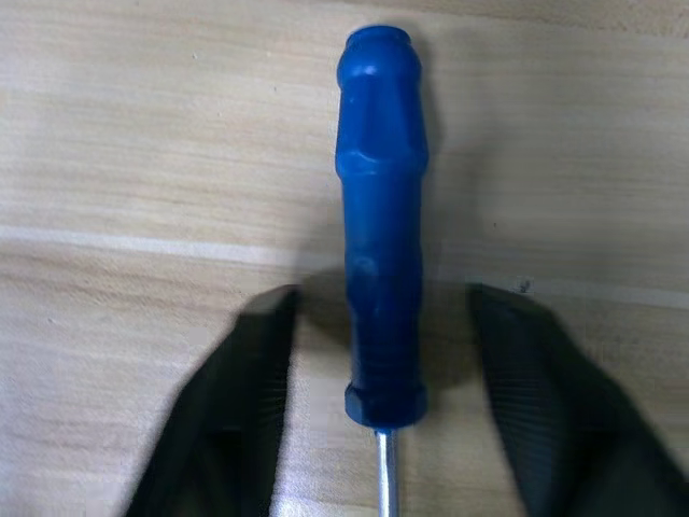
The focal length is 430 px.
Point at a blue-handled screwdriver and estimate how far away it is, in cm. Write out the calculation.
Pixel: (382, 281)
Opposite edges: (347, 271), (421, 271)
Size in pixels = 421 - 347 = 74 px
Actual size ~ 1.6 cm
Distance from the camera = focal length * actual size / size in pixels = 430 * 1.6 / 74 = 9.3 cm
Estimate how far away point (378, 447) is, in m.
0.099
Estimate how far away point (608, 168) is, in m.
0.101
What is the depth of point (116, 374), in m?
0.107
